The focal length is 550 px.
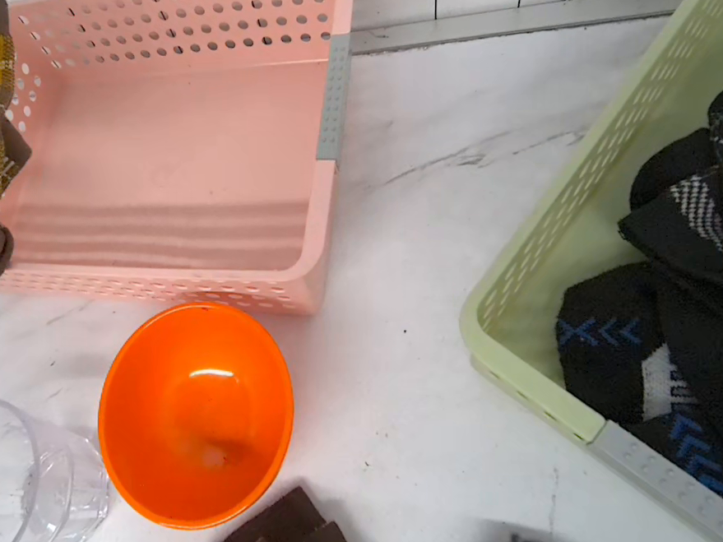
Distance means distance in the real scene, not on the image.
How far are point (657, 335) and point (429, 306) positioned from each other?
0.109 meters

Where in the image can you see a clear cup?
[6, 486]

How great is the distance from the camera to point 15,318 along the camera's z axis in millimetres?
377

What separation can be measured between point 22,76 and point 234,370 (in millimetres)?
306

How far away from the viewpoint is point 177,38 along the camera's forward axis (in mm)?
406

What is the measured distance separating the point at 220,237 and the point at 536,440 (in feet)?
0.732

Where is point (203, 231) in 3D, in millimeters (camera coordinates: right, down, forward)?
(-116, -27, 384)

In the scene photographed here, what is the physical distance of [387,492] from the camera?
317 mm

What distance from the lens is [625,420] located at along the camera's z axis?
31.0 cm

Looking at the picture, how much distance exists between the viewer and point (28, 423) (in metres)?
0.256

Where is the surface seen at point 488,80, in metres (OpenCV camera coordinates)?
(0.080, -0.121, 0.405)

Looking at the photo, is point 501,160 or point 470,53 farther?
point 470,53

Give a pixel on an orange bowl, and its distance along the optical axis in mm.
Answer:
(193,419), 323 mm

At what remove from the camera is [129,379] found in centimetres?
29.9

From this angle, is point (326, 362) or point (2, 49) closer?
point (2, 49)

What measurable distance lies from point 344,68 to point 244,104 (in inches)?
5.06

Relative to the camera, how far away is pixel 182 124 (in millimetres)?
421

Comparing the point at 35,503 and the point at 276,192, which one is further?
the point at 276,192

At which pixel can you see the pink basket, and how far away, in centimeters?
[185,153], 41.1 centimeters

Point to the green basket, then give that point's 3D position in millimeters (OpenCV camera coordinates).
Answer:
(570,196), at (97, -34, 304)

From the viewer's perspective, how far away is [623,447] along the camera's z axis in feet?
0.785
